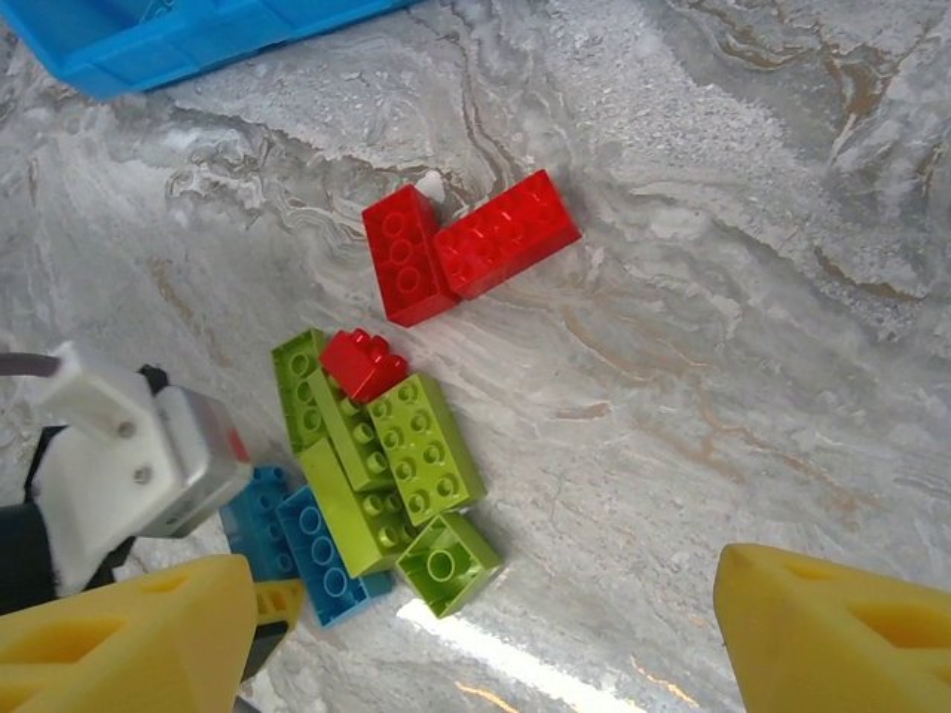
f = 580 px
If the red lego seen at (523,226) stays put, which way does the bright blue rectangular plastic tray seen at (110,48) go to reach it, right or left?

right

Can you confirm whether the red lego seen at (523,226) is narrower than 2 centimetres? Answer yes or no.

no

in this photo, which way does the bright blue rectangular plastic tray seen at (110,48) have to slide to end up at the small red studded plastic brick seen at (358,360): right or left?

right

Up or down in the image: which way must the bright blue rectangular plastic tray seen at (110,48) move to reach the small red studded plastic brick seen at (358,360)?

down

